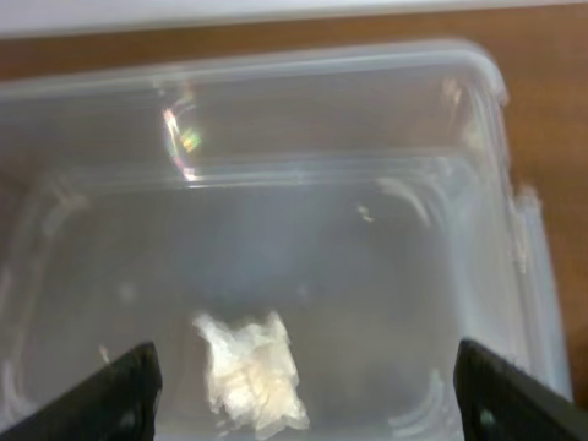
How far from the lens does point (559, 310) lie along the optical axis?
219 millimetres

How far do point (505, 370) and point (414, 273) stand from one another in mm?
169

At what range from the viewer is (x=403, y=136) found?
0.833 feet

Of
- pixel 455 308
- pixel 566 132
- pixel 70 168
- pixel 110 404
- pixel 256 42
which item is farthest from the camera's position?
pixel 256 42

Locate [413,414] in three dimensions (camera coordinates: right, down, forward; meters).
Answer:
(0.064, 0.105, 0.210)

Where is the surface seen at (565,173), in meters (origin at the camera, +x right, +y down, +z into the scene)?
(0.175, -0.030, 0.247)

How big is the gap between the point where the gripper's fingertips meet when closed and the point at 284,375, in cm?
14.4

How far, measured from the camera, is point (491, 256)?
0.23 metres

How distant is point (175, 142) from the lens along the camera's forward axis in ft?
0.93

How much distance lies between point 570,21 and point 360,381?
0.30 meters

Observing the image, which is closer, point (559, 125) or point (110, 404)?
point (110, 404)

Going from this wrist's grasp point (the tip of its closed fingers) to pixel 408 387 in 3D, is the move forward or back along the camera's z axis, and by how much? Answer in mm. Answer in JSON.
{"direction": "forward", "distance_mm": 122}

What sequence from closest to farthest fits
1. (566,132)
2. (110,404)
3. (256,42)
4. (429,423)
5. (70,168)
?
(110,404) < (429,423) < (566,132) < (70,168) < (256,42)

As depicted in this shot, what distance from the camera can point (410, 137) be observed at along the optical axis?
0.25m

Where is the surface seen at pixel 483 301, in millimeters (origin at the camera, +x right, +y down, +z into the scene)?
(111, 48, 227)

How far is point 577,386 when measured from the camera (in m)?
0.20

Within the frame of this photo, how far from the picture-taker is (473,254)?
0.780ft

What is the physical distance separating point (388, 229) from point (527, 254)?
0.08 metres

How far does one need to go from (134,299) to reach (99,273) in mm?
35

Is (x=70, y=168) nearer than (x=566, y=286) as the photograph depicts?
No

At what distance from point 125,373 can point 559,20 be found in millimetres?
364

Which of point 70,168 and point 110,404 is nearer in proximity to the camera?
point 110,404

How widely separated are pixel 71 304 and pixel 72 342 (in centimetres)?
2.6

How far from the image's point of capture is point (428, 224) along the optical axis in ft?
0.82

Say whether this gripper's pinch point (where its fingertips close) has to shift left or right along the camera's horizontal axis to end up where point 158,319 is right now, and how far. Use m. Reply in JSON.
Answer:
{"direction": "left", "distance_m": 0.090}

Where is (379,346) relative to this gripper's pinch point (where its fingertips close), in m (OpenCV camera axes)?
(0.046, 0.039, 0.132)

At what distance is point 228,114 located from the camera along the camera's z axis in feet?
0.84
